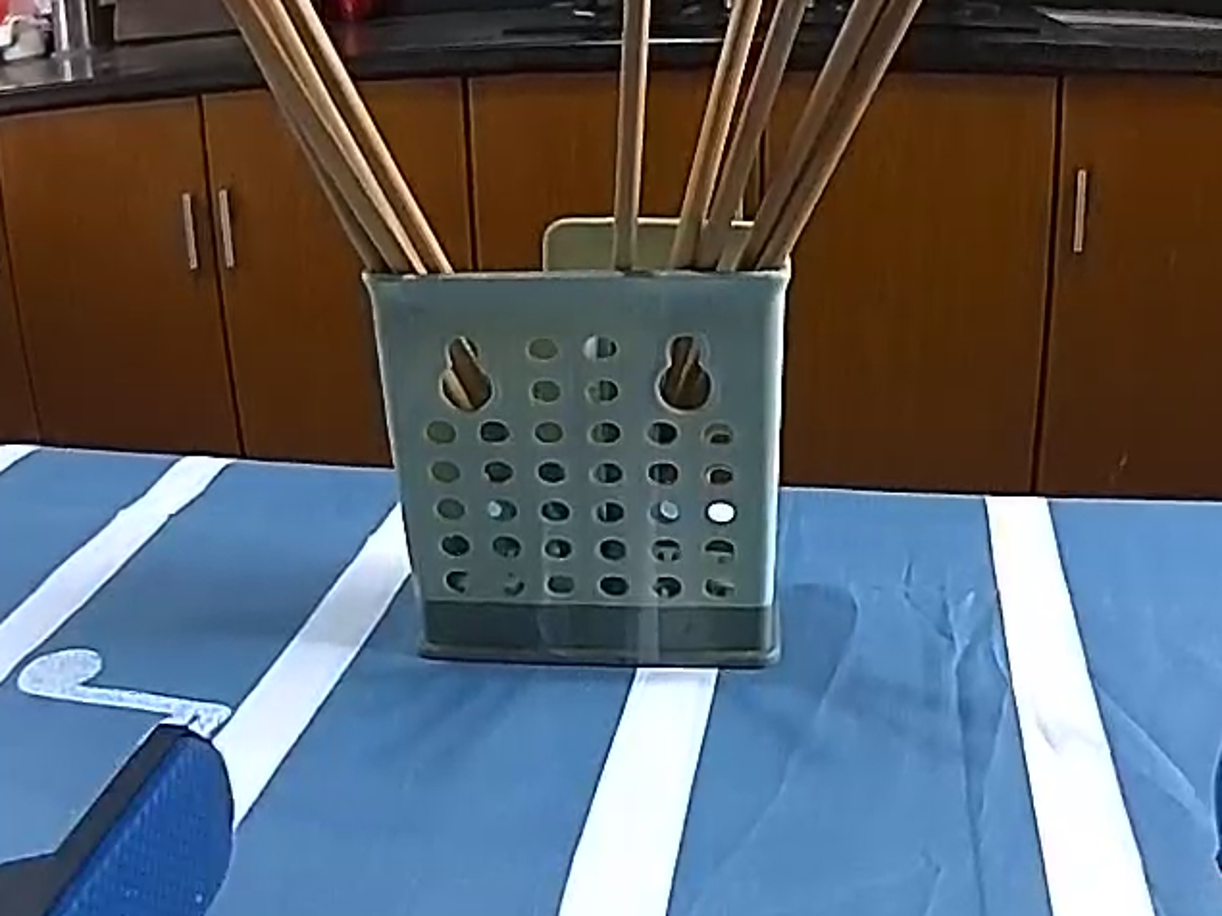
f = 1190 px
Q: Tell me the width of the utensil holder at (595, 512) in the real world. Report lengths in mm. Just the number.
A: 128
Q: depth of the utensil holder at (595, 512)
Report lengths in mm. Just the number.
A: 396
